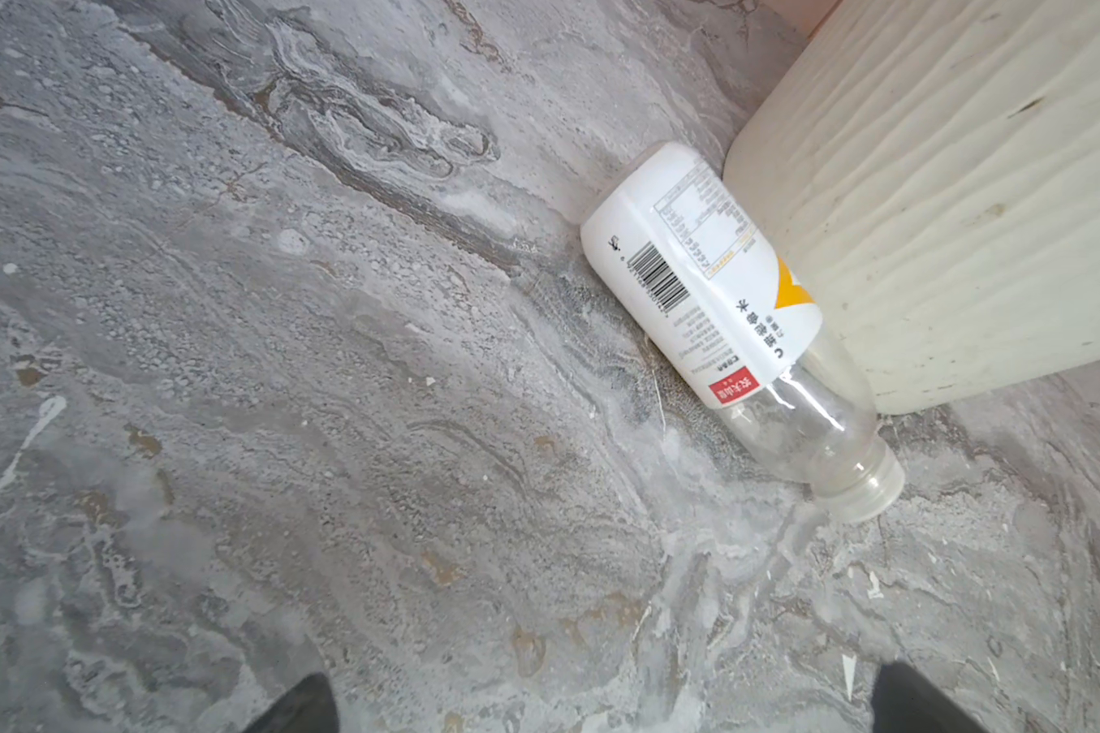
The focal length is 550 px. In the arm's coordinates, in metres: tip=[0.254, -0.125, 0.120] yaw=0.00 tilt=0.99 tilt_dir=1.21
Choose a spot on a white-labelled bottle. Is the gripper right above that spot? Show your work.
White-labelled bottle: pixel (708, 290)
Spot straight below the gripper: (442, 683)
Gap right in the picture ≈ 0.072 m
Gap up in the picture ≈ 0.128 m
Picture right, in the arm's axes = (cos(yaw), sin(yaw)) = (cos(0.00), sin(0.00)) = (1.000, 0.000)
Picture up, in the arm's axes = (-sin(yaw), cos(yaw)) = (0.000, 1.000)
Move = gap right * picture right + gap up * picture up = 0.072 * (1.000, 0.000) + 0.128 * (0.000, 1.000) = (0.072, 0.128) m
New position = tip + move = (0.254, -0.125) + (0.072, 0.128) = (0.326, 0.003) m
Distance to move = sqrt(0.072^2 + 0.128^2) = 0.147 m
Lined up (within 0.02 m)? 0.147 >= 0.02, so no
